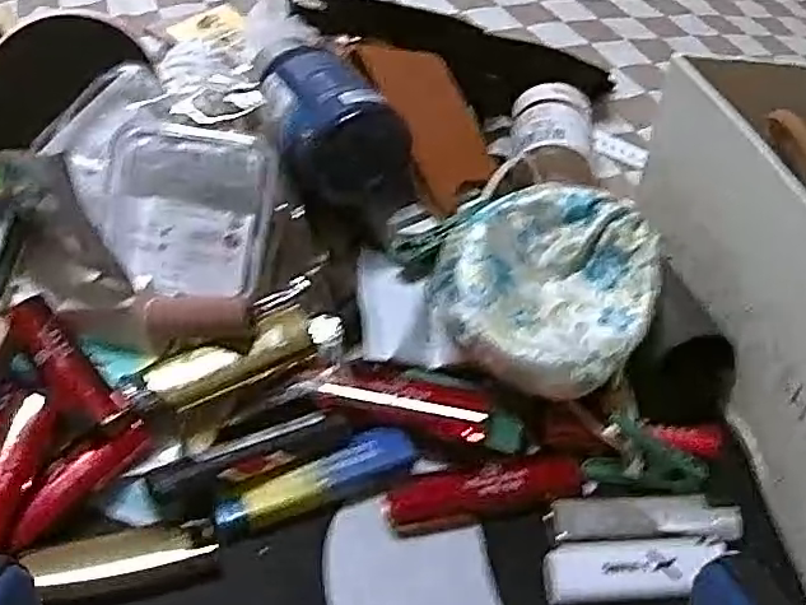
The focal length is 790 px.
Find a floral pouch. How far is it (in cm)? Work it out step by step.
Position in the image: (543, 280)
Edges: (446, 237), (647, 331)
Size in pixels = √((647 - 446)² + (331 - 237)²) = 222 px
True size ≈ 9.1 cm
Distance = focal length × true size / size in pixels = 790 × 9.1 / 222 = 32.4 cm
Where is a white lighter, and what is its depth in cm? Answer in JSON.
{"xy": [633, 569], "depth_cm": 27.1}
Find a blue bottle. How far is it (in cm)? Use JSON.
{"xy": [335, 113], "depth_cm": 32.3}
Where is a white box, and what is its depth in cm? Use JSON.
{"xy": [786, 294], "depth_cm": 28.2}
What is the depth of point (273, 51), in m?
0.371
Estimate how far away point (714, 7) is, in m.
0.665
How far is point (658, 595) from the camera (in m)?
0.268
